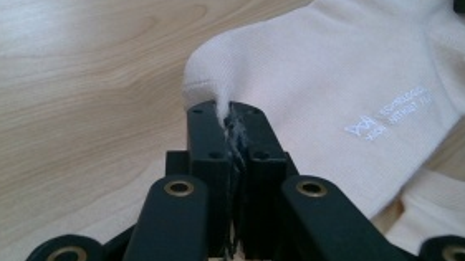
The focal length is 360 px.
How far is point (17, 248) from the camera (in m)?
0.139
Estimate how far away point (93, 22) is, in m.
0.225
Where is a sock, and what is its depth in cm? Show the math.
Pixel: (363, 70)
Edge pixels: (299, 9), (426, 156)
Span in pixels = √((426 − 299)² + (156 − 9)²) = 194 px
Real span ≈ 7.6 cm
Distance = focal length × real span ÷ span in pixels = 360 × 7.6 ÷ 194 = 14.1 cm
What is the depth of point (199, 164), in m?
0.078
